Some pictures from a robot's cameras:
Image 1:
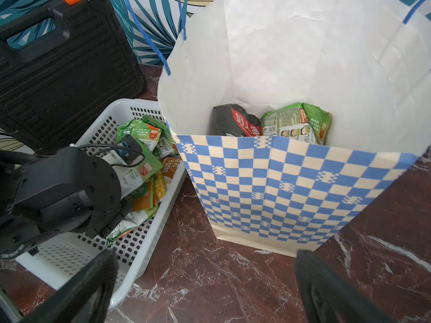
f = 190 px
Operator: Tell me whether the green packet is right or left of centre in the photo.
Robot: left
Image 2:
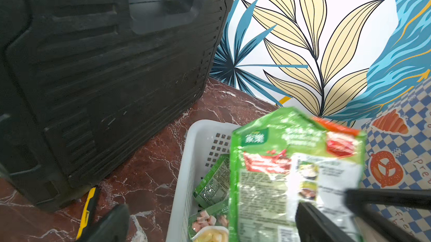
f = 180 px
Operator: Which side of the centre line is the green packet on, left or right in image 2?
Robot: right
